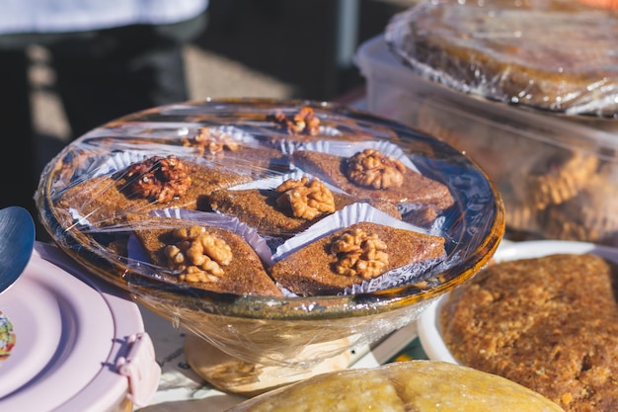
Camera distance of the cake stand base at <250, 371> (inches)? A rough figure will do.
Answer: 21 inches
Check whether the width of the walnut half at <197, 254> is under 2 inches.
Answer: yes
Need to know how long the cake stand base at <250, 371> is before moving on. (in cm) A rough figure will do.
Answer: 9 centimeters
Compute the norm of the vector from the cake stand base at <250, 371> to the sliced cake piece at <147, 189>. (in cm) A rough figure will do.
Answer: 12 centimeters
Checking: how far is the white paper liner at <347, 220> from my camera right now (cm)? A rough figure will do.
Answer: 50 centimeters
